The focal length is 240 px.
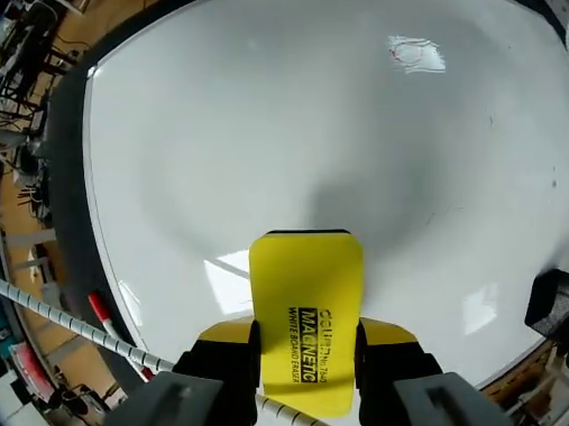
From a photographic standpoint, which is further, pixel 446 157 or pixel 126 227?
pixel 126 227

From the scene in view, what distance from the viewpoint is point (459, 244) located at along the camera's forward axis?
170mm

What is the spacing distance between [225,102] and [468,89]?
23.8 centimetres

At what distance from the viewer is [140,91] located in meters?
0.20

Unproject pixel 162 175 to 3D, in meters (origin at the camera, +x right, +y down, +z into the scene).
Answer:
(-0.115, -0.035, 0.198)

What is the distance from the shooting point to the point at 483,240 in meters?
0.17

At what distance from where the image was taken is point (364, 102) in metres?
0.17

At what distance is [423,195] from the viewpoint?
173mm

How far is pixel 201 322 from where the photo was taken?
0.661 feet

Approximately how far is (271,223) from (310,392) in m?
0.13

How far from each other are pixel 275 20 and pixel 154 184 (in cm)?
19.9

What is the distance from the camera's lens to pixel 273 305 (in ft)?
0.30

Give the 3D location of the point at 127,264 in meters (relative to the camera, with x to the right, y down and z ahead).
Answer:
(-0.170, 0.052, 0.208)

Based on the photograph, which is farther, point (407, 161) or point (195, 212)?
point (195, 212)

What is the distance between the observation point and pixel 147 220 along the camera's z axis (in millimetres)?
202

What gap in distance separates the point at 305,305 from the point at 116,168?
23.9cm

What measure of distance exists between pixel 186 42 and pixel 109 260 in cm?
25.3

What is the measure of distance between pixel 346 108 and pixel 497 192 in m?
0.17

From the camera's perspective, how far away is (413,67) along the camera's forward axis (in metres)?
0.17

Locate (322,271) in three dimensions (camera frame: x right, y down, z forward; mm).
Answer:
(15, 23, 90)
